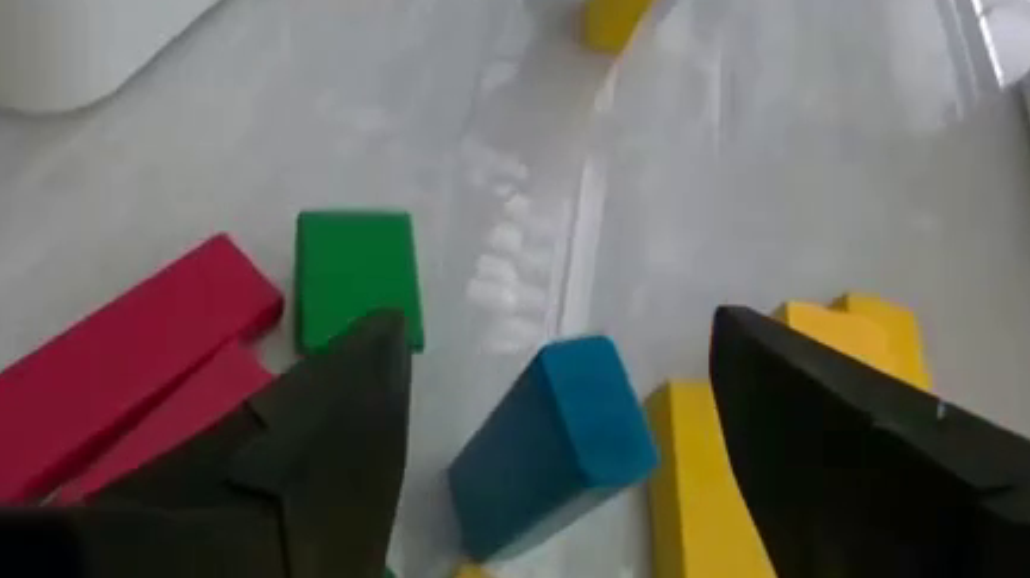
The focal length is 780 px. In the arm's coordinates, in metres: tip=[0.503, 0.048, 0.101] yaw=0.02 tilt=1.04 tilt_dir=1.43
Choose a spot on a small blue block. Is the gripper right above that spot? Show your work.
Small blue block: pixel (553, 431)
Where the gripper would land: (417, 531)
Error right in the picture ≈ 0.010 m
Error up in the picture ≈ -0.002 m
Picture right, in the arm's axes = (cos(yaw), sin(yaw)) = (cos(0.02), sin(0.02)) = (1.000, 0.020)
Picture up, in the arm's axes = (-sin(yaw), cos(yaw)) = (-0.020, 1.000)
Move = error right × picture right + error up × picture up = 0.010 × (1.000, 0.020) + (-0.002) × (-0.020, 1.000) = (0.010, -0.002) m
Goal = tip + move = (0.503, 0.048) + (0.010, -0.002) = (0.513, 0.046) m
Distance to move = √(0.010² + (-0.002)²) = 0.010 m
Lined up (within 0.02 m)? 0.010 < 0.02, so yes
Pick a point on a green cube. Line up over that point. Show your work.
Green cube: pixel (355, 274)
Where the gripper would land: (417, 531)
Error right in the picture ≈ -0.023 m
Error up in the picture ≈ 0.052 m
Picture right, in the arm's axes = (cos(yaw), sin(yaw)) = (cos(0.02), sin(0.02)) = (1.000, 0.020)
Picture up, in the arm's axes = (-sin(yaw), cos(yaw)) = (-0.020, 1.000)
Move = error right × picture right + error up × picture up = -0.023 × (1.000, 0.020) + 0.052 × (-0.020, 1.000) = (-0.024, 0.052) m
Goal = tip + move = (0.503, 0.048) + (-0.024, 0.052) = (0.479, 0.100) m
Distance to move = √((-0.024)² + 0.052²) = 0.057 m
Lined up before moving (within 0.02 m)? 0.057 ≥ 0.02, so no
